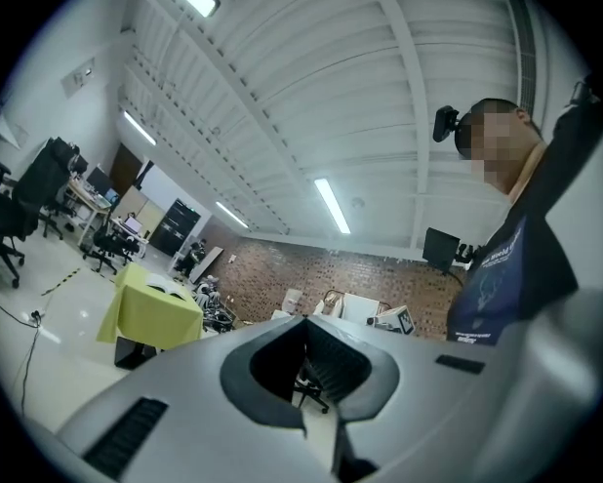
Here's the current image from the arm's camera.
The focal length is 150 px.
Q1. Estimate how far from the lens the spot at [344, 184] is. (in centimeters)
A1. ~212.9 cm

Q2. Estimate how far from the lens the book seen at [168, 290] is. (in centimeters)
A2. ~83.0 cm

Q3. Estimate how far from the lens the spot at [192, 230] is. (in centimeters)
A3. ~809.7 cm

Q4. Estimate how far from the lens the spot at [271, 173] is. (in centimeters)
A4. ~251.8 cm

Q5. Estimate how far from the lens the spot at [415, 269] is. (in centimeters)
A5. ~214.9 cm

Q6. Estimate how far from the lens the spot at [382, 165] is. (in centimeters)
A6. ~157.8 cm

